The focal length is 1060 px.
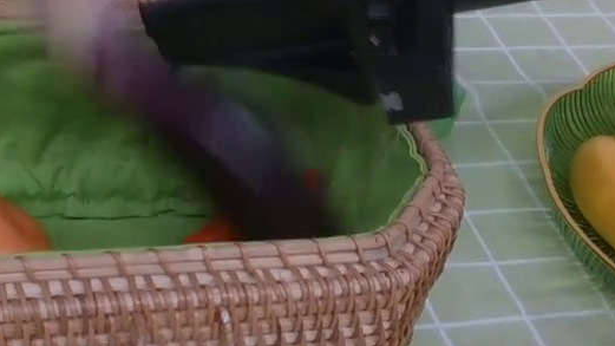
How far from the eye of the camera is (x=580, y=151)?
2.057 ft

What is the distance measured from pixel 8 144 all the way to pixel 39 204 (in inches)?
1.44

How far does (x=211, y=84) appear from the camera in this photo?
47.1 cm

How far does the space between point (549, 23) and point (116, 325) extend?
544 millimetres

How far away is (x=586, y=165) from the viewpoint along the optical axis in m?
0.607

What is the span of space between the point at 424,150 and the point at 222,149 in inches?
3.55

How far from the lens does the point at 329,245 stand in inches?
14.72

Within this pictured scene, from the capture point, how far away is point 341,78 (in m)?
0.363

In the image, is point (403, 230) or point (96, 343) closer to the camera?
point (96, 343)

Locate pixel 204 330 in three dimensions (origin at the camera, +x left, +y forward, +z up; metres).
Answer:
(0.035, 0.360, -0.054)

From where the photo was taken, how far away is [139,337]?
34.9cm

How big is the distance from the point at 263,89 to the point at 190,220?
89mm

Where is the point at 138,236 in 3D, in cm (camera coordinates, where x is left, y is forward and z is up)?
(8.3, 51.7, -3.1)

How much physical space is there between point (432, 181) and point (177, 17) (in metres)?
0.119

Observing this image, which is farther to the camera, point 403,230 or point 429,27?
point 403,230

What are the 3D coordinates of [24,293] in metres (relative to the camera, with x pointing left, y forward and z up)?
(0.090, 0.330, -0.038)

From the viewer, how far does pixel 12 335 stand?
334mm

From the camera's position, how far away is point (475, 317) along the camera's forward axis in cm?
54.5

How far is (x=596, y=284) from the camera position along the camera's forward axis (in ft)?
1.919

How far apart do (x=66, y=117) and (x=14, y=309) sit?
17.0 cm
